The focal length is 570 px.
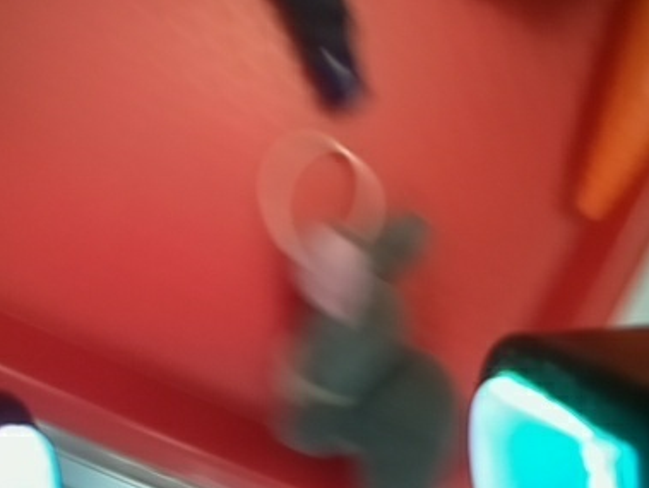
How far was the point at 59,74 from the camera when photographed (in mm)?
162

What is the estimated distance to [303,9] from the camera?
0.167m

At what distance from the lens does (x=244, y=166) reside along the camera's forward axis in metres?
0.177

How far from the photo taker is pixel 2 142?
0.531ft

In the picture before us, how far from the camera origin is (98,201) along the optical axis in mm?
170

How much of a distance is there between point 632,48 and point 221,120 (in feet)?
0.440

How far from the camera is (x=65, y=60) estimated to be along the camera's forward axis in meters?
0.162

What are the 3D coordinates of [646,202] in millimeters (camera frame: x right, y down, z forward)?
(106, -13, 191)

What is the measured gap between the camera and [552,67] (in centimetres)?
19.1

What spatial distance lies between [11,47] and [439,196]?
0.469 ft

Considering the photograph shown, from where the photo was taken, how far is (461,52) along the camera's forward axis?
0.605 ft

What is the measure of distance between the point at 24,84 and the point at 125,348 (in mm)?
88

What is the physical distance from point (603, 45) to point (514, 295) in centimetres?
9.0

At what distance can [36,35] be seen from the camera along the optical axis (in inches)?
6.27

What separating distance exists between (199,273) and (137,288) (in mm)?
20

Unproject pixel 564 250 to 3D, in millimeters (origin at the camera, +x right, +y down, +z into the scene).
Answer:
(83, 2, 201)

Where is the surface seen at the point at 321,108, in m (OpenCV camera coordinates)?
(-0.001, -0.043, 0.179)

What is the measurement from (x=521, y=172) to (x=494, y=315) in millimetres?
50
